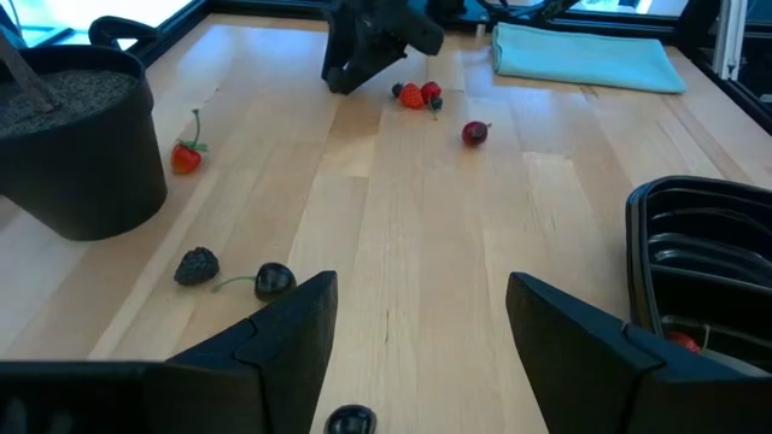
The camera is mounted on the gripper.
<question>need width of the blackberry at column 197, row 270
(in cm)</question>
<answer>2.6 centimetres</answer>
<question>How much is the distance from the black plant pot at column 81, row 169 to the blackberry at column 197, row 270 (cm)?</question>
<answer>8.9 centimetres</answer>
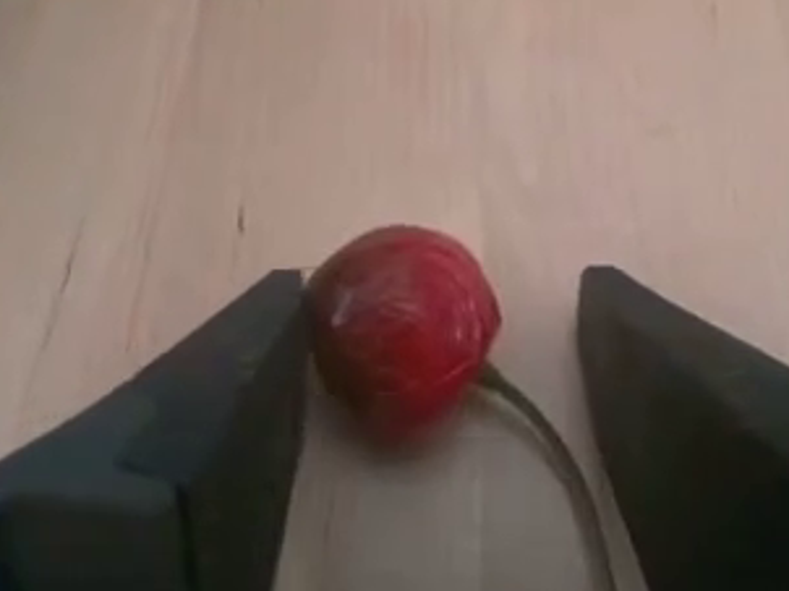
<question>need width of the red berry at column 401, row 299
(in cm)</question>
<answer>2.0 centimetres</answer>
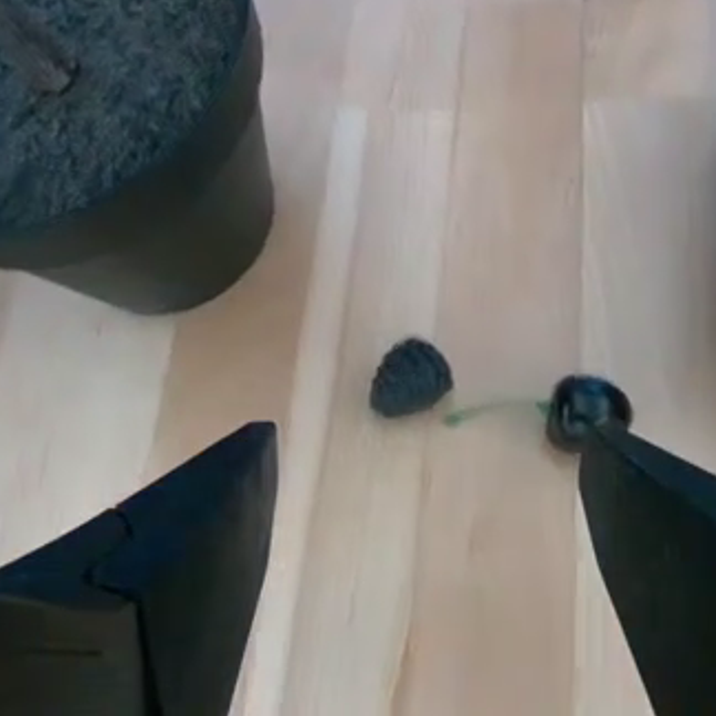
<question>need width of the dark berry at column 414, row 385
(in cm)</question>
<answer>2.7 centimetres</answer>
